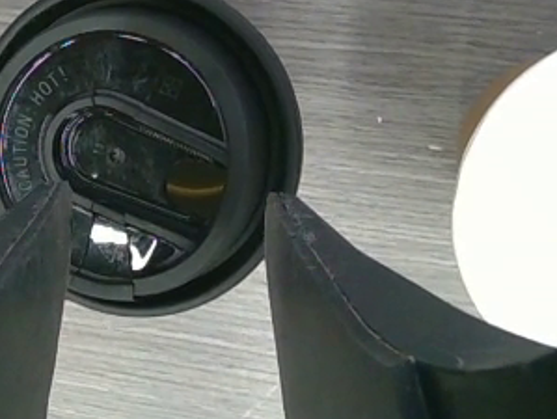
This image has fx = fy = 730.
what depth is pixel x=131, y=79 at
Tell me briefly.
About 16.8 centimeters.
Which has the larger depth value, pixel x=343, y=326 or pixel x=155, y=270? Tell me briefly.
Pixel x=155, y=270, I'd say.
Range to pixel x=250, y=377? Tell me briefly.
Its depth is about 29.8 centimeters.
How far does the camera sit from pixel x=330, y=369? Tell me briefly.
Roughly 9.2 centimeters from the viewpoint.
Report the depth value at pixel x=552, y=62. Tell me briefly.
About 17.1 centimeters.
